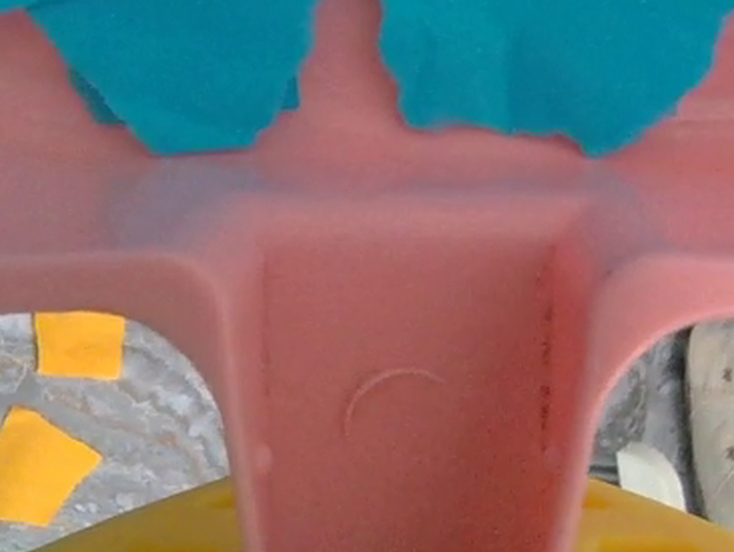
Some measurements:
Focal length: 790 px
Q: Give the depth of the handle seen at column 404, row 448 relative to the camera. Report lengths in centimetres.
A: The handle seen at column 404, row 448 sits about 6.2cm away.
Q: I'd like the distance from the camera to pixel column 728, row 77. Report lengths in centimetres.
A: About 7.3cm.
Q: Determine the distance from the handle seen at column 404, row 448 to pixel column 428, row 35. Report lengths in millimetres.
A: Roughly 37mm in a straight line.
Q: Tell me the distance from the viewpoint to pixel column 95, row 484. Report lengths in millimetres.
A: Estimated at 373mm.
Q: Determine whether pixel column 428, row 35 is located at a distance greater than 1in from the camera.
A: Yes
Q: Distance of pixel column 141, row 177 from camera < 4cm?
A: No
